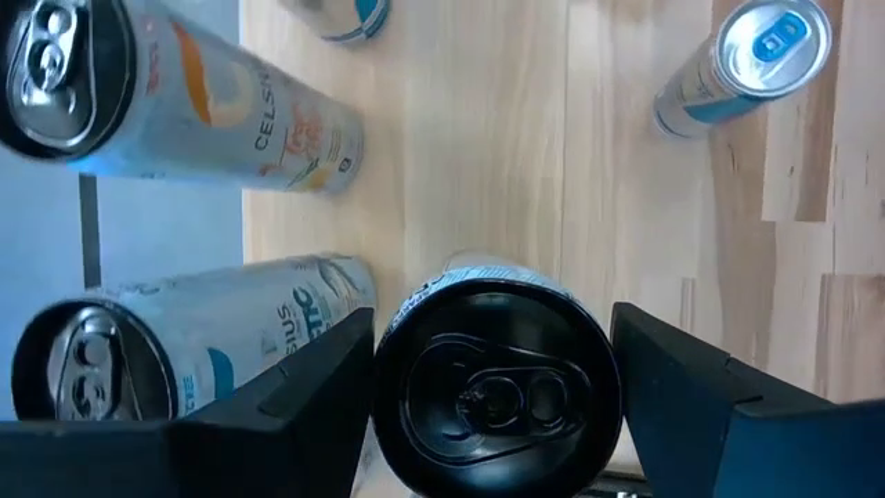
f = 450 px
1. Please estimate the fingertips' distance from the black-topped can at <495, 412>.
I estimate 2.3cm.
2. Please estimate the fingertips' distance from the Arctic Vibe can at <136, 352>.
I estimate 9.4cm.
